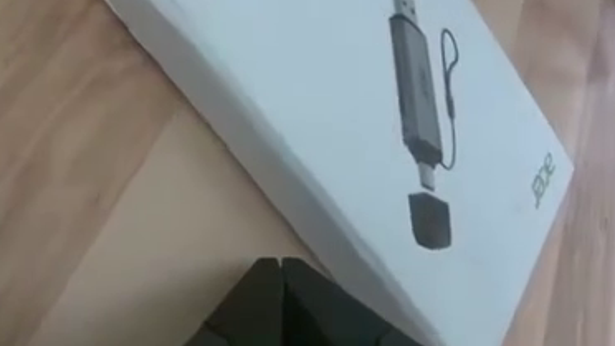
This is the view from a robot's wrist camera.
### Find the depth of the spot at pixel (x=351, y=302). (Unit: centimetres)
8.5 cm

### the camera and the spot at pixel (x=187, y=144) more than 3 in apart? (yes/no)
yes

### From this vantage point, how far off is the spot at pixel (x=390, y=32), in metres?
0.128 m

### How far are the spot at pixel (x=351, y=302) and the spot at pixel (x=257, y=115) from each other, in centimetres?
3.8 cm

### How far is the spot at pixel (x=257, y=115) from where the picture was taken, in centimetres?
10.0 cm

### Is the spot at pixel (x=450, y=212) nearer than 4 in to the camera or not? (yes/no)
no

